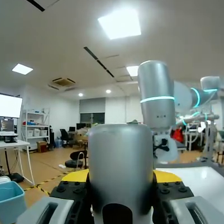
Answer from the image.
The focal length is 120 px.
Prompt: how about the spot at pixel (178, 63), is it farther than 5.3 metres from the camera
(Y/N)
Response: N.

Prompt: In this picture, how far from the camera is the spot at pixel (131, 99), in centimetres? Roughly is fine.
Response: About 527 centimetres.

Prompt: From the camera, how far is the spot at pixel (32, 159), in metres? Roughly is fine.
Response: About 2.63 metres.

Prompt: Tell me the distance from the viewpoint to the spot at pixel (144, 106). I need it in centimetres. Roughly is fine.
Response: About 31 centimetres.

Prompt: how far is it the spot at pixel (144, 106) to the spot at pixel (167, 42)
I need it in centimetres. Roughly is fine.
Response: About 234 centimetres.

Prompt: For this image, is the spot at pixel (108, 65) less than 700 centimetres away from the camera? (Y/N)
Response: Y.

